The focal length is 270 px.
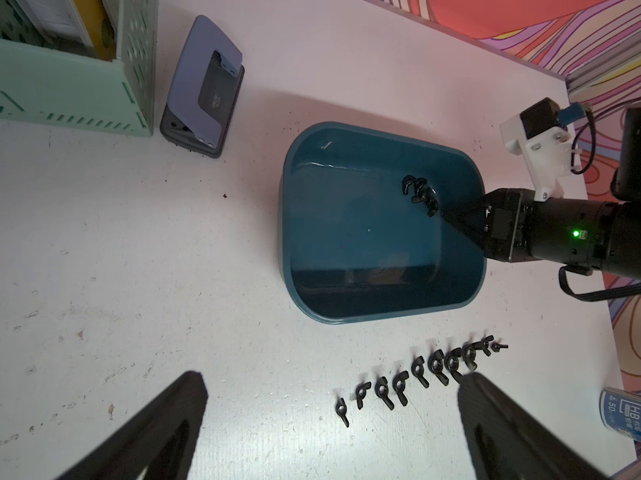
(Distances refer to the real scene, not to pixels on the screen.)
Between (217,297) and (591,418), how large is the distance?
24.31 inches

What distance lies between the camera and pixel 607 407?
0.435 meters

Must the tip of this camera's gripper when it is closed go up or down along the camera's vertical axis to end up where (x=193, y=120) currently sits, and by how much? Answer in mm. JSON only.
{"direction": "up", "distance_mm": 146}

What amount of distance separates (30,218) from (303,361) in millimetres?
261

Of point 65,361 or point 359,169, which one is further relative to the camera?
point 359,169

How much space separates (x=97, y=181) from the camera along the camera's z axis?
243mm

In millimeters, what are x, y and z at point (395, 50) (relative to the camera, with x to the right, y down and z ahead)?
(114, -270, 399)

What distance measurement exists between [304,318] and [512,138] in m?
0.286

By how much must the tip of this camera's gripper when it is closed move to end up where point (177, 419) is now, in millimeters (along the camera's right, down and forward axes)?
(-47, 2, -11)

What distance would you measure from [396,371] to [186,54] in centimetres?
36.8

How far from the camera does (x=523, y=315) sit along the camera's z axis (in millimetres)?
410

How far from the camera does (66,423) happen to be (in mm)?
215

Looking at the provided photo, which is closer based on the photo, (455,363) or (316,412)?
(316,412)

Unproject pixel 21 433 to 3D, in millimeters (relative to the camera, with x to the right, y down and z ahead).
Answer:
(-218, 132, 206)

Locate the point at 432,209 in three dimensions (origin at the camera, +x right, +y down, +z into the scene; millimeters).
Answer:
(156, -40, 364)

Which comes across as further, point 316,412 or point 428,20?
point 428,20

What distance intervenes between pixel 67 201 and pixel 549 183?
1.445 feet

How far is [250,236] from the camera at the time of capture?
0.926ft

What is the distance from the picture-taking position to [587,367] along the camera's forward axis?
0.447 meters

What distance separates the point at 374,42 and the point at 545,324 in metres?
0.494

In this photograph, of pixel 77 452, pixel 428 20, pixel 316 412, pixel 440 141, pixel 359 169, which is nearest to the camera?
pixel 77 452

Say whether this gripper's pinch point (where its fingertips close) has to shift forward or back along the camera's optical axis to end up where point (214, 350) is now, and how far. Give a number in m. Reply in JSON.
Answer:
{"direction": "forward", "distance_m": 0.160}

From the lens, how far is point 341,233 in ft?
1.038

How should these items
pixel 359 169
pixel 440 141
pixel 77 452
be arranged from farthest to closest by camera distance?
1. pixel 440 141
2. pixel 359 169
3. pixel 77 452

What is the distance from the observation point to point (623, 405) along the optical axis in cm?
42.1

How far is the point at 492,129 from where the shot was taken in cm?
45.5

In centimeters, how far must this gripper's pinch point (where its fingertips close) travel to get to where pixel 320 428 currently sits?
22.7
